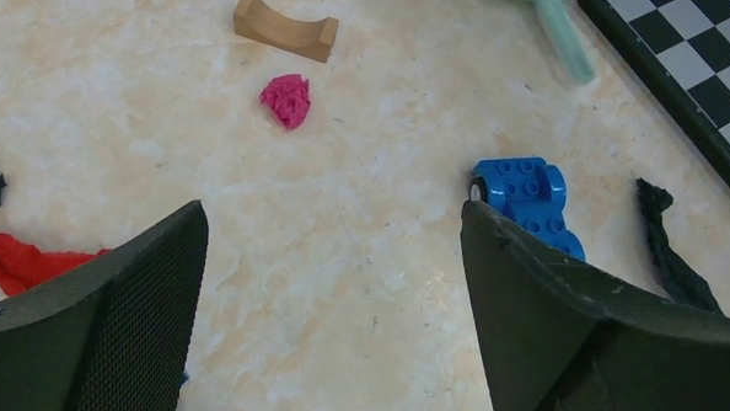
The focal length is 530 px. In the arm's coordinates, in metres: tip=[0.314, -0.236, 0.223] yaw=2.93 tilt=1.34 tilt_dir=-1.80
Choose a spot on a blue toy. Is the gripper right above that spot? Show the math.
Blue toy: pixel (519, 183)
Going straight down, the gripper lands at: (301, 327)
Error right in the image ~ 0.146 m
Error up in the image ~ 0.094 m
Image right, in the arm's axes = (cos(yaw), sin(yaw)) = (cos(2.93), sin(2.93)) = (-0.978, 0.210)
Image up, in the arm's axes = (-sin(yaw), cos(yaw)) = (-0.210, -0.978)
Move = error right * image right + error up * image up = 0.146 * (-0.978, 0.210) + 0.094 * (-0.210, -0.978) = (-0.163, -0.061) m
Goal = tip + move = (0.314, -0.236) + (-0.163, -0.061) = (0.151, -0.297) m
Length of the move = sqrt((-0.163)**2 + (-0.061)**2) = 0.174 m
Lined up (within 0.02 m)? 0.174 >= 0.02, so no
